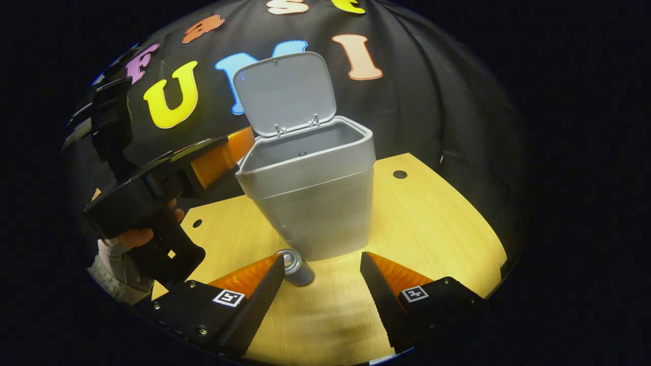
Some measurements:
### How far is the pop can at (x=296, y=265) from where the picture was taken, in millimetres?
Roughly 251 millimetres

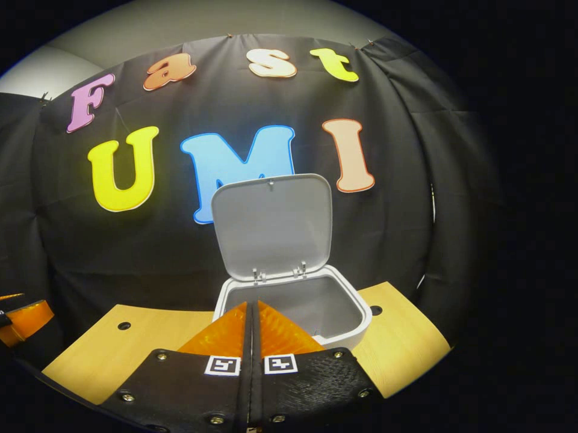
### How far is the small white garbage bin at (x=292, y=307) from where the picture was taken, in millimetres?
Roughly 356 millimetres

